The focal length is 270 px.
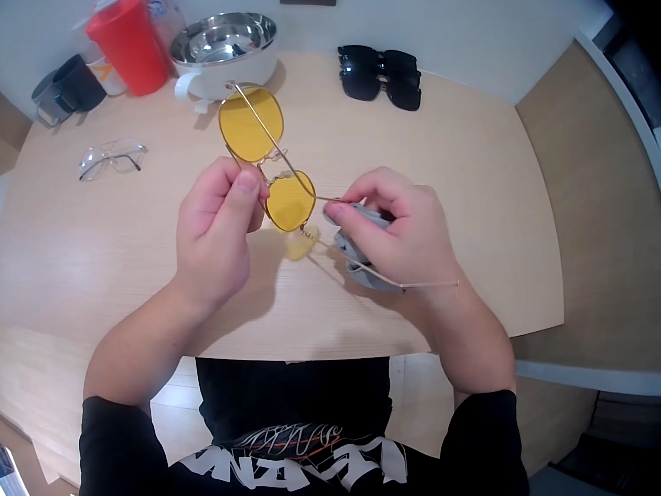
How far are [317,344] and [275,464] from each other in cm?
15.5

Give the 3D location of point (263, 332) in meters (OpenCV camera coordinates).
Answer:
(-0.074, 0.096, 0.287)

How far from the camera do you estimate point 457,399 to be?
290 millimetres

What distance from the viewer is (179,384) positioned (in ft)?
2.894

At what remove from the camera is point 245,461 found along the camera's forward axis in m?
0.223

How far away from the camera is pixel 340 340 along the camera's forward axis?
0.300 m

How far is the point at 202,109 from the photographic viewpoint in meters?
0.324

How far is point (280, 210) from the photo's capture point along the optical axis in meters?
0.324

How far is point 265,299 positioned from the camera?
11.65 inches

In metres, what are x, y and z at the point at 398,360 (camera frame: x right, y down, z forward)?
(0.335, 0.514, 1.155)

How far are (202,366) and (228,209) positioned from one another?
46.3cm

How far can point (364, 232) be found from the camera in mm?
209

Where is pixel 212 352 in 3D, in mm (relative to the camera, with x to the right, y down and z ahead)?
(-134, 120, 270)

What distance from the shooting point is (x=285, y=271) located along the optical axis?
12.09 inches
